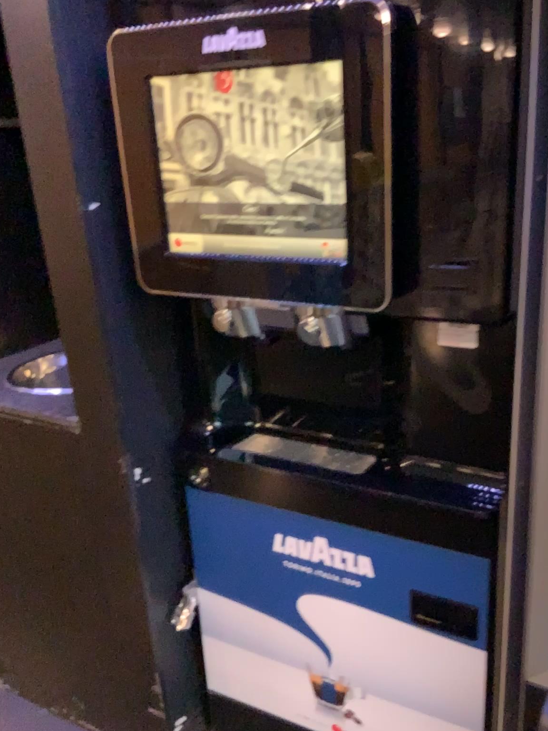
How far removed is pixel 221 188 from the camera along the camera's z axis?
49.3 inches

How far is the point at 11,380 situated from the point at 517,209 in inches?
50.9

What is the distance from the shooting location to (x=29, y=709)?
1907mm

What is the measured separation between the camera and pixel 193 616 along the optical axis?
1.69 metres

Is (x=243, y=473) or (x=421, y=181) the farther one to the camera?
(x=243, y=473)

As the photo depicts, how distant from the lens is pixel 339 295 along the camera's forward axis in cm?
118

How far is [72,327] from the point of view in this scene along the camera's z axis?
1408 millimetres

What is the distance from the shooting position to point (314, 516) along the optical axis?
140cm

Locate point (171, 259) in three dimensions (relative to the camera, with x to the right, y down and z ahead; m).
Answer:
(-0.18, -0.18, 1.33)

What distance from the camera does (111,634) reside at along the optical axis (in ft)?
5.52

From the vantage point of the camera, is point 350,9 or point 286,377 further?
point 286,377

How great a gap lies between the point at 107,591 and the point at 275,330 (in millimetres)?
704

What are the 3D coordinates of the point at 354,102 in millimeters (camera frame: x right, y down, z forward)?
(109, -357, 1055)

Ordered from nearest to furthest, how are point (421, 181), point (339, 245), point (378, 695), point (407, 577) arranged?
point (421, 181) < point (339, 245) < point (407, 577) < point (378, 695)

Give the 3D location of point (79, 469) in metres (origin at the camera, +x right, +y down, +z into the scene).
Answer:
(-0.39, 0.21, 1.55)

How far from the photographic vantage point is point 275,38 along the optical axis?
3.59ft

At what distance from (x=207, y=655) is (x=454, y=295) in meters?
1.02

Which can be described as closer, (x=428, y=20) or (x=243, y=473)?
(x=428, y=20)

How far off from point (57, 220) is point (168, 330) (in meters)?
0.30

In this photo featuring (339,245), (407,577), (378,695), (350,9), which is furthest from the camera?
(378,695)

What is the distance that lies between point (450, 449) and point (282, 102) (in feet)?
2.02

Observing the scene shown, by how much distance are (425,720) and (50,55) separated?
1336mm

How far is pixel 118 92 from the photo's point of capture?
1251 millimetres
